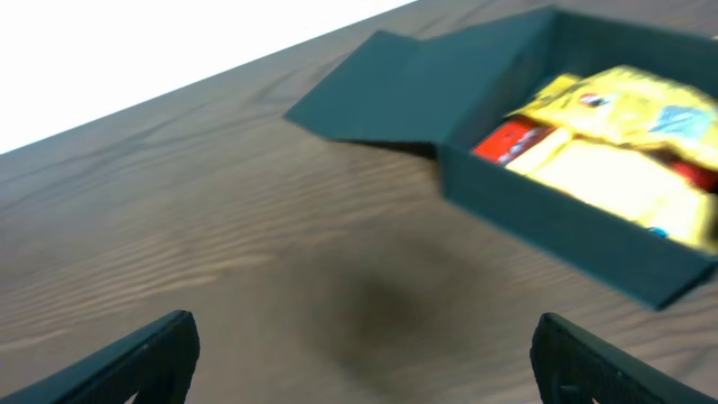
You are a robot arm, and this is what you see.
* **left-right and up-down from the tool axis to the dark box located at (415, 91) (inches; count right and up as positive):** (+2.4, +0.2)
* **camera range to the dark box located at (415, 91) (inches):** 16.3
* **the yellow packet located at (626, 107) left/right of gripper:** right
* **measured depth of the yellow packet located at (626, 107) (inches):** 11.6
